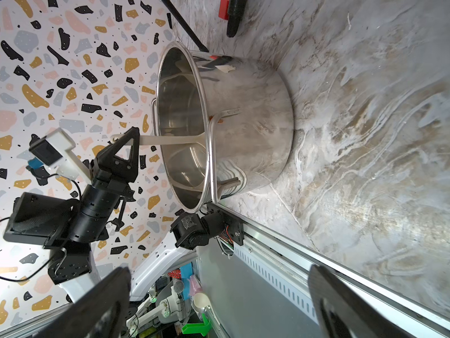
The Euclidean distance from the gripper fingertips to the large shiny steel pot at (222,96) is eight inches.
